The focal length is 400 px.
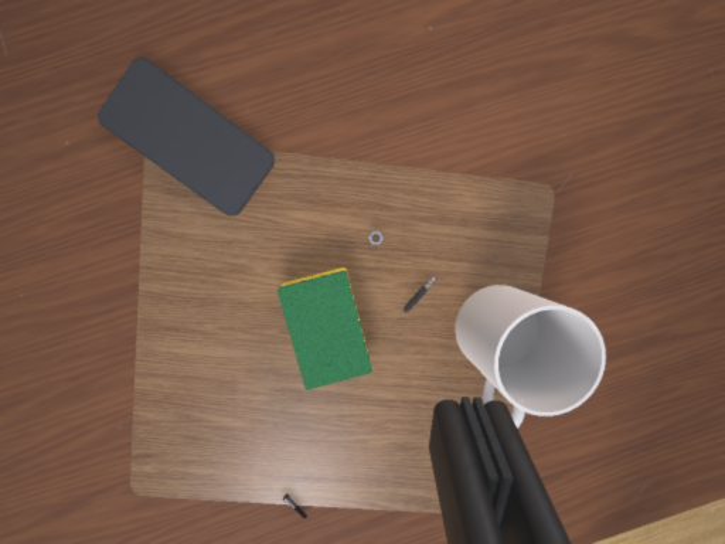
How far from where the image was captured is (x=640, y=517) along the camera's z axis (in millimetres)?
461

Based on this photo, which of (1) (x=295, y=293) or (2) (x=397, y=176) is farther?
(2) (x=397, y=176)

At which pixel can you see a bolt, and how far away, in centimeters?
(295, 506), 42.7 centimeters

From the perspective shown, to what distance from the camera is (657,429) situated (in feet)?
1.474

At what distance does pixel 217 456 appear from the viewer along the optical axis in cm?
42.1

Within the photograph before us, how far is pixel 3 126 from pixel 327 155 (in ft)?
1.001

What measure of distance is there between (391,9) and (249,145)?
0.619ft

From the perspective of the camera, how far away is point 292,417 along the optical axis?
1.382 ft

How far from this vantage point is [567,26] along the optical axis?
1.284ft

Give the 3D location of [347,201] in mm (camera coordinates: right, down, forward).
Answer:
(-15, -70, 398)

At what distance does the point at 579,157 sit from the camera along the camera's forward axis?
16.04 inches

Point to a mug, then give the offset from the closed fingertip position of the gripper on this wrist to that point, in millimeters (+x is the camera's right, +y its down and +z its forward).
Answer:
(533, 353), offset (152, 45, 311)

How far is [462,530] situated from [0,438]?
0.529 m

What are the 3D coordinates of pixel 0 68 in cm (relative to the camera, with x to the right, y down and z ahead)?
(-33.5, -18.8, 36.7)

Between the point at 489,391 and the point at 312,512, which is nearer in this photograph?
the point at 489,391

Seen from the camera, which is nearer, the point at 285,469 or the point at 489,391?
the point at 489,391

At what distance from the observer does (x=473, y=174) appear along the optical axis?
0.402m

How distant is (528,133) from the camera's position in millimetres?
402

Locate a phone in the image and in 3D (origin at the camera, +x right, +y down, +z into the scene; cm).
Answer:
(186, 136), at (-16.7, -12.8, 37.4)

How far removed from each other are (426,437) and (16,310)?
0.440 meters

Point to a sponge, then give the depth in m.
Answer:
(324,327), 0.378 m

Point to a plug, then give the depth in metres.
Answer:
(418, 296), 0.406 metres
